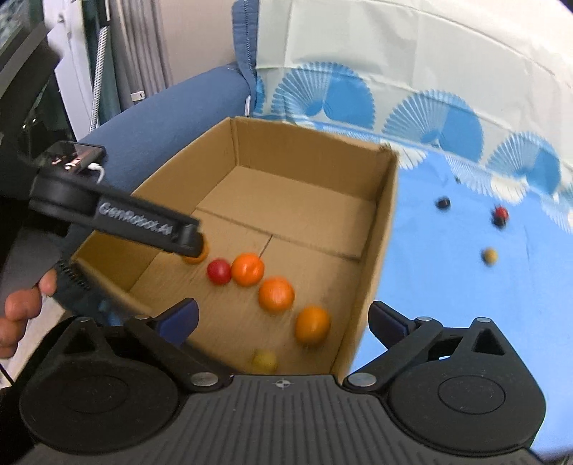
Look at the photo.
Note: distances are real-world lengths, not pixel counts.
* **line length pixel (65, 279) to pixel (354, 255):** 38 cm
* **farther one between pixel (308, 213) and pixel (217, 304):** pixel (308, 213)
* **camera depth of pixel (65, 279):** 25 cm
